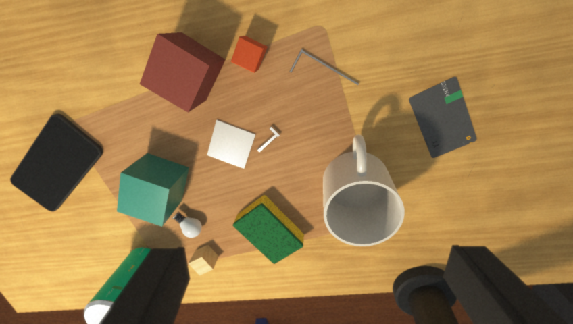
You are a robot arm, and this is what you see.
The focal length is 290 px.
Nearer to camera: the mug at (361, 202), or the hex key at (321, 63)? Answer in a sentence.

The hex key is closer to the camera.

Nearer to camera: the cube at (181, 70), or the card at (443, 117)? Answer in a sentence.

The cube is closer to the camera.

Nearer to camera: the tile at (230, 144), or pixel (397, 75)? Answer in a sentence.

Pixel (397, 75) is closer to the camera.

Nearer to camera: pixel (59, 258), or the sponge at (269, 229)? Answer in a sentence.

The sponge at (269, 229) is closer to the camera.

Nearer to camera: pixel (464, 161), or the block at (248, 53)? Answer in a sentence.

The block at (248, 53) is closer to the camera.

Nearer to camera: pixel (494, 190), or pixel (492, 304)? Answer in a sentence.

Pixel (492, 304) is closer to the camera.

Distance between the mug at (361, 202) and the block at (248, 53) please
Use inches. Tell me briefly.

9.4 inches

